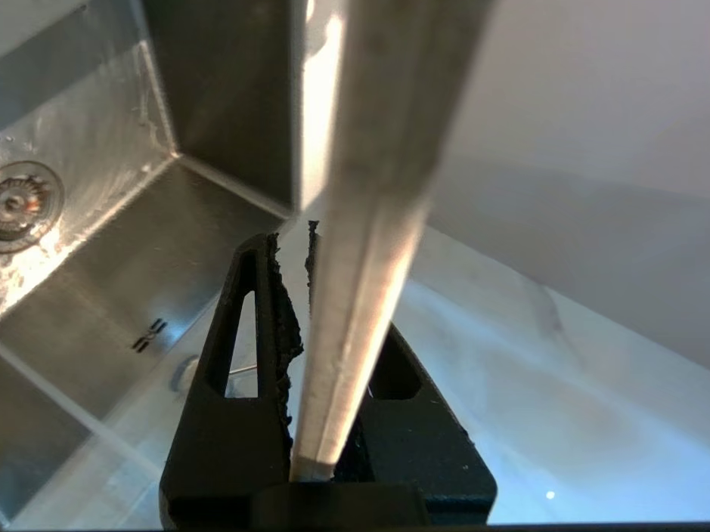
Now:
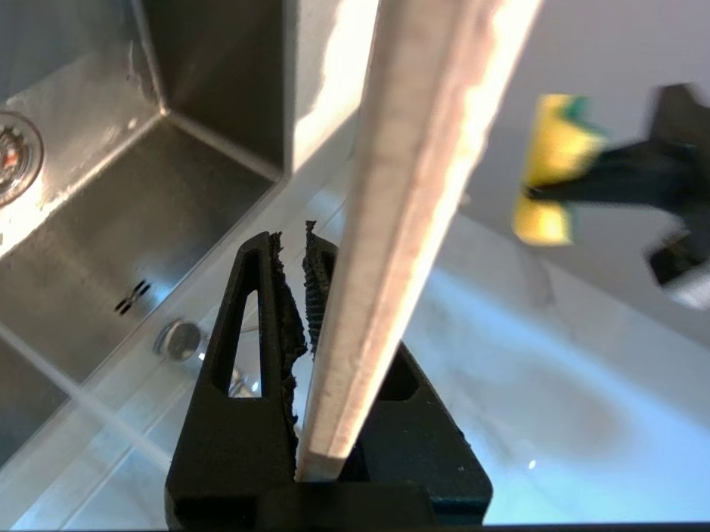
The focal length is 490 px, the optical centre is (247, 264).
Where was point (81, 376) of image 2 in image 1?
[101, 413]
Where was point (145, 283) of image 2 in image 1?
[161, 322]
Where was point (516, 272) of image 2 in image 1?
[523, 301]
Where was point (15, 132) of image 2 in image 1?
[37, 179]
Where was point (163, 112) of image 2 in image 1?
[175, 156]
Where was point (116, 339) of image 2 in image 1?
[135, 376]
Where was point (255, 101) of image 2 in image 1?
[264, 145]
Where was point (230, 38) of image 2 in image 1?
[239, 88]
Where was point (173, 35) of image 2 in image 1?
[185, 86]
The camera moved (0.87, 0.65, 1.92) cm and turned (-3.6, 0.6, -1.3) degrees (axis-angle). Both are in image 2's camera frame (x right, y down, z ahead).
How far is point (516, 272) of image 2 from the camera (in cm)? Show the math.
In image 1: (523, 301)
Lens distortion: small
Without the rotation = (523, 301) rotated by (3.6, -0.6, 1.3) degrees = (515, 276)
Disparity in y = 276 − 272 = 4 px, too small to triangulate
Estimated depth ≈ 67.9 cm
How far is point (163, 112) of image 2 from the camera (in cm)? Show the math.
In image 1: (175, 156)
Lens distortion: small
Without the rotation = (175, 156) rotated by (3.6, -0.6, 1.3) degrees = (171, 121)
Disparity in y = 121 − 112 = 9 px, too small to triangulate
Estimated depth ≈ 68.3 cm
